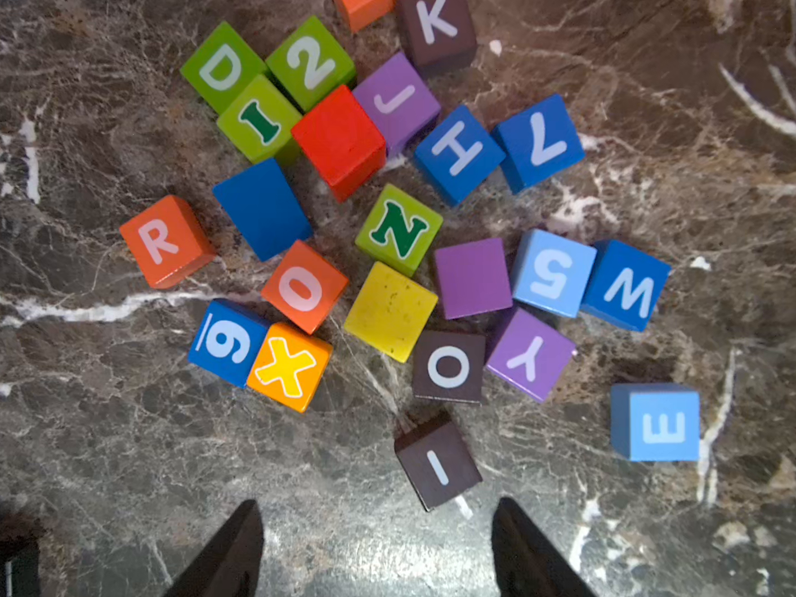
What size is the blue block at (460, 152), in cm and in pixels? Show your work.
Physical size ≈ 3.2 cm
Endpoints: (429, 181), (486, 131)
Size in the image = √((486 - 429)² + (181 - 131)²) = 76 px
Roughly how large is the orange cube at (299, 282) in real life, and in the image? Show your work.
Physical size ≈ 3.0 cm
Endpoints: (278, 266), (331, 308)
Size in the image = √((331 - 278)² + (308 - 266)²) = 68 px
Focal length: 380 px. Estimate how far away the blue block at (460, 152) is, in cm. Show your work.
Depth = focal length · physical size / size in the image = 380 · 3.2 / 76 = 16.0 cm
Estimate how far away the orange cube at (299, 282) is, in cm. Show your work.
Depth = focal length · physical size / size in the image = 380 · 3.0 / 68 = 16.8 cm
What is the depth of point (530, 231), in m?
0.17
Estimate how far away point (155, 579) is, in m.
0.19
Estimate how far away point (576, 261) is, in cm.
16.6
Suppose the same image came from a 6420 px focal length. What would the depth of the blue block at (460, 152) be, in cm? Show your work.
Depth = focal length · physical size / size in the image = 6420 · 3.2 / 76 = 270.3 cm
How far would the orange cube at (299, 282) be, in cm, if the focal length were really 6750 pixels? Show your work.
Depth = focal length · physical size / size in the image = 6750 · 3.0 / 68 = 297.8 cm
